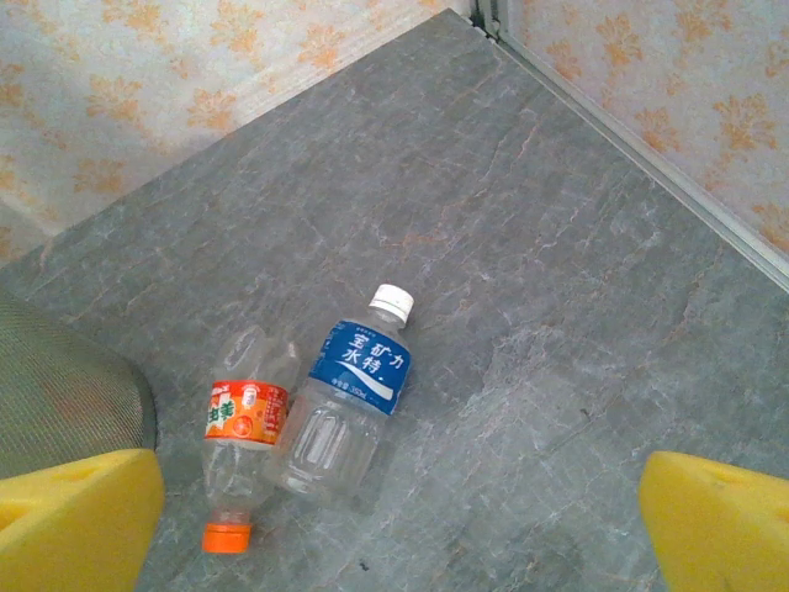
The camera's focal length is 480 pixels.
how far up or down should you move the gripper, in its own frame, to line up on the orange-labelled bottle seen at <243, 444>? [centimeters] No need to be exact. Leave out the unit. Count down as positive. +17
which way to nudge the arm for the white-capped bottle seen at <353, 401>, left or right left
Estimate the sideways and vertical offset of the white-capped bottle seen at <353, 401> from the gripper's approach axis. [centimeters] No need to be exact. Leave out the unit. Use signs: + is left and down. (+3, +13)
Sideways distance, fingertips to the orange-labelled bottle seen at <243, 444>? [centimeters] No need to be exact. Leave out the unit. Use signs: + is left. +11
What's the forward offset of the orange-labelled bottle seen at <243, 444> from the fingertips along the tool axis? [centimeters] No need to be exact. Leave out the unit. 18
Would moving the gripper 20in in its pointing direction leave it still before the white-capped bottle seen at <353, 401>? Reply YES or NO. NO
